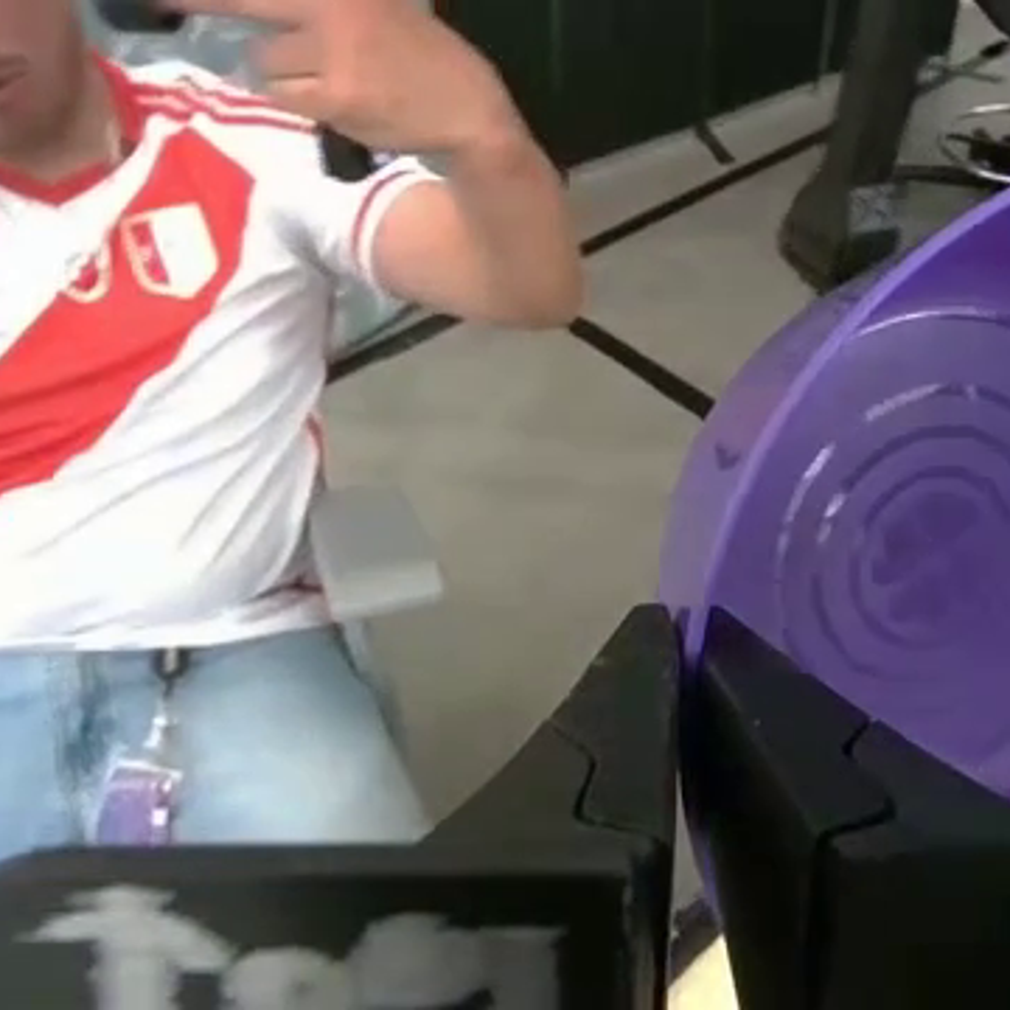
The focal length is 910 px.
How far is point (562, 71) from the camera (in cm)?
264.2
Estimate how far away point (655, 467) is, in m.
1.945
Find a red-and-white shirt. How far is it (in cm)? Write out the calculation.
Pixel: (63, 338)
Edge pixels: (69, 179), (91, 647)
Size in the image = √((91 - 69)² + (647 - 179)²) = 469 px
Actual size ≈ 35.2 cm
Depth = focal length · actual size / size in the image = 910 · 35.2 / 469 = 68.3 cm
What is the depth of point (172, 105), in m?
0.659
